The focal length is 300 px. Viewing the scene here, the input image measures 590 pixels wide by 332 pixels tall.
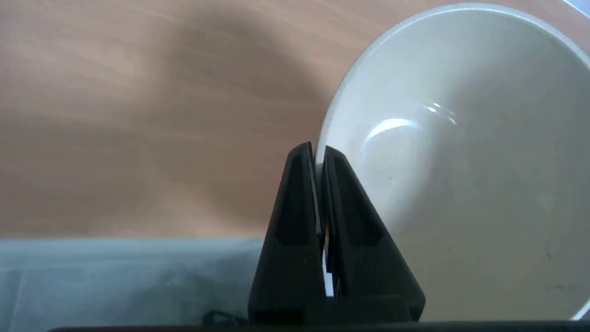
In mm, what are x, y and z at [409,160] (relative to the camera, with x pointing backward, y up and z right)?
(-169, 6, 66)

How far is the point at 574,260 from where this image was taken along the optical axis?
0.131 metres

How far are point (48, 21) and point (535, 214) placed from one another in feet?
0.897

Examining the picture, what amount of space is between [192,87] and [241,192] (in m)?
0.073

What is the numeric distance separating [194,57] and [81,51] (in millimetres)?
61

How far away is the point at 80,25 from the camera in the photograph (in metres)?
0.167

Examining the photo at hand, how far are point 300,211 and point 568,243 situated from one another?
135 millimetres

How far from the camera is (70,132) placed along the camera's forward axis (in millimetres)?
146

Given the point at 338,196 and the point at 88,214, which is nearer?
the point at 338,196

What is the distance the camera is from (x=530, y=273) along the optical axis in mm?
140

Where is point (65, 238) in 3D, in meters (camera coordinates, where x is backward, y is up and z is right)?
(-0.132, -0.030, -0.100)

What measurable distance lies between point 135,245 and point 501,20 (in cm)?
19.3

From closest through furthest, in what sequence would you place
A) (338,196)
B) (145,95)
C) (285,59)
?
(338,196)
(145,95)
(285,59)

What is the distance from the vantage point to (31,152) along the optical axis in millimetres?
136

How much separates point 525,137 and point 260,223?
0.150 meters

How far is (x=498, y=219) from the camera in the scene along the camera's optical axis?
0.158 meters

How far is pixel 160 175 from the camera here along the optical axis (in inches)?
6.27

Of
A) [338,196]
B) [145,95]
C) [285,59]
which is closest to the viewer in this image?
[338,196]

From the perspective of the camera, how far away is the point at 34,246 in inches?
5.02

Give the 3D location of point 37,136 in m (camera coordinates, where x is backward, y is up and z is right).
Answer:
(-0.139, 0.015, -0.119)

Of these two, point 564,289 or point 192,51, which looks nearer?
point 564,289

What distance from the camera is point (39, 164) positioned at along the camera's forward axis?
5.35 inches
